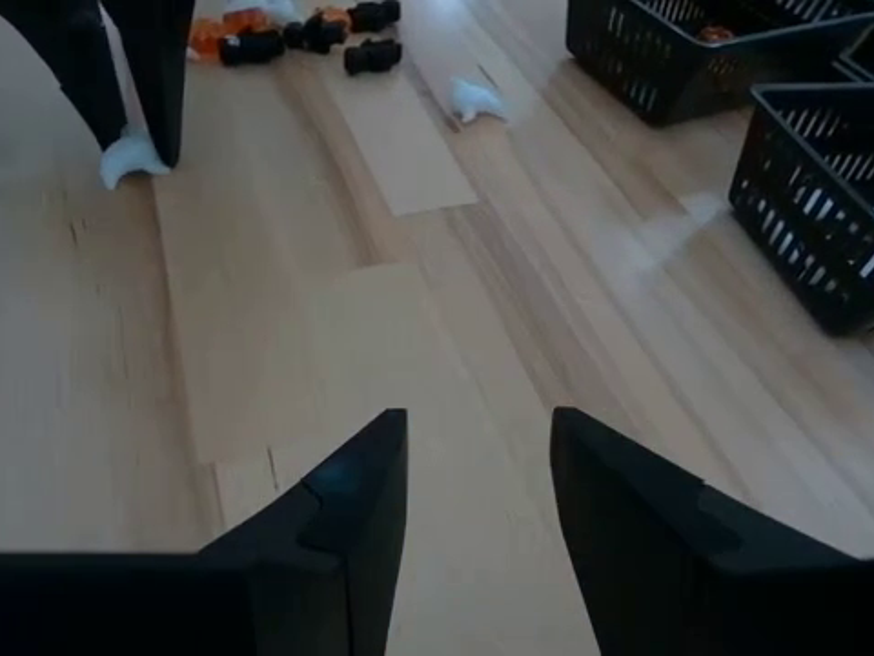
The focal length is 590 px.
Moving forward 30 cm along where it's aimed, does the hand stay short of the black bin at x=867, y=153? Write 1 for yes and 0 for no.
0
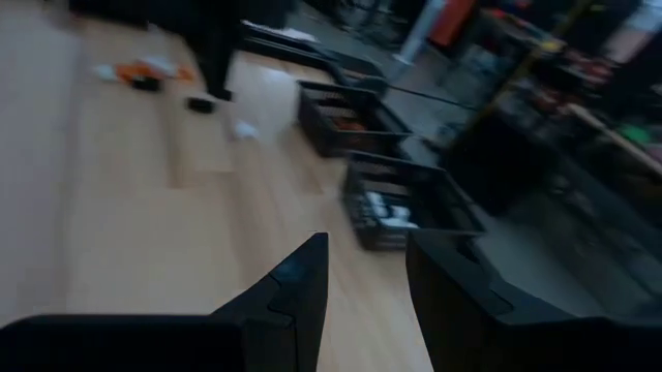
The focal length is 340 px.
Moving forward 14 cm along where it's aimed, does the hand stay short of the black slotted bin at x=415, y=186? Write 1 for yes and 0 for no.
1
